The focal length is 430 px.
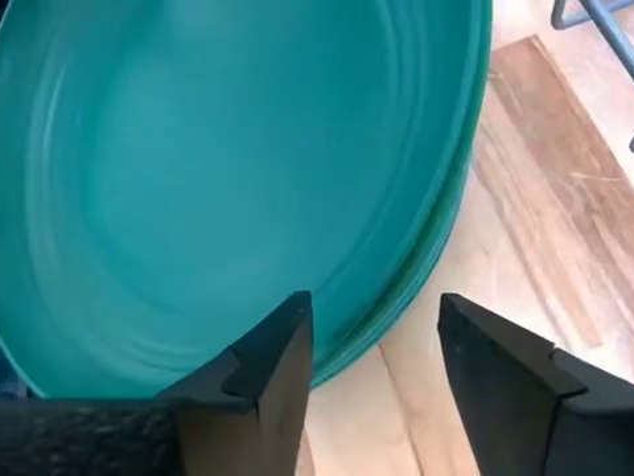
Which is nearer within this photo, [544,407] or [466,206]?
[544,407]

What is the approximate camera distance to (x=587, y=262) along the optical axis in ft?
0.594

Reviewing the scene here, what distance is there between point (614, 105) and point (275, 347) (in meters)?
0.215

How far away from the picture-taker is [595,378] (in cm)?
6.2

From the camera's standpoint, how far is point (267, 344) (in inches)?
2.97

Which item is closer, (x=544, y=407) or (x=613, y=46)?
(x=544, y=407)

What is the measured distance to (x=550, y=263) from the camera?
18.5 cm

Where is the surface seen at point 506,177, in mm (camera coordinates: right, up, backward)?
(92, 29, -204)

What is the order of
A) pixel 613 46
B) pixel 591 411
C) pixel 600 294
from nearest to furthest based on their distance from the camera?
pixel 591 411 < pixel 600 294 < pixel 613 46

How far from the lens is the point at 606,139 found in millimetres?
196

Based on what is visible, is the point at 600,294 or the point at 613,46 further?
the point at 613,46

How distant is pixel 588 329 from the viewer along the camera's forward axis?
0.172m

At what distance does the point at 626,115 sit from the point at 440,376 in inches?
6.02

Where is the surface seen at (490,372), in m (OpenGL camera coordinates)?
(0.032, -0.024, -0.076)

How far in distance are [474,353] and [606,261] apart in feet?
0.450

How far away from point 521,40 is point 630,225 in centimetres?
11.5

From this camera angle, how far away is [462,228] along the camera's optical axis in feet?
0.662

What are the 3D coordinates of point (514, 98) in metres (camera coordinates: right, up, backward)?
(0.103, 0.072, -0.217)

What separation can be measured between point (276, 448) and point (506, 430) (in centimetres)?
3.9

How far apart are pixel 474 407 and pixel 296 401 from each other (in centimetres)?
3.5

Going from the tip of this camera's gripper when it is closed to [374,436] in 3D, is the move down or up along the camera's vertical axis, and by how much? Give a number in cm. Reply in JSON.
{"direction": "down", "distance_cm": 6.7}

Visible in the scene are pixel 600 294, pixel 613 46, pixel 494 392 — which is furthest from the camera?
pixel 613 46

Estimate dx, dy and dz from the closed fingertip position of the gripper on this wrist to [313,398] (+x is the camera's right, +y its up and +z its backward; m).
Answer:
(-0.018, -0.055, -0.089)

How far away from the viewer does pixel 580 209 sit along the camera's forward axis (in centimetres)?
18.9

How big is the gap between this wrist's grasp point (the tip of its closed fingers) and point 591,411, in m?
0.059

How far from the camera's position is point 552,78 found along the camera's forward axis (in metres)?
0.214

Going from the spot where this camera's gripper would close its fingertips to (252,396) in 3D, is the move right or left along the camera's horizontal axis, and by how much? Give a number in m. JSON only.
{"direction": "left", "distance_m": 0.025}
